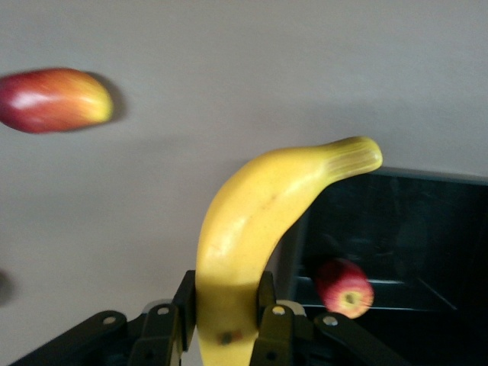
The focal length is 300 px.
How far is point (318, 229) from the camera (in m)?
0.413
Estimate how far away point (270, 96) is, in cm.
36.0
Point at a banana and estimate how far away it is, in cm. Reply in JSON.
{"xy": [259, 237], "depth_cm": 13.0}
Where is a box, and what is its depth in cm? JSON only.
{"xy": [412, 200], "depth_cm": 41.3}
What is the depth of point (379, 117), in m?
0.379
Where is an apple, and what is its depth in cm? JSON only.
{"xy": [344, 286], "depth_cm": 36.3}
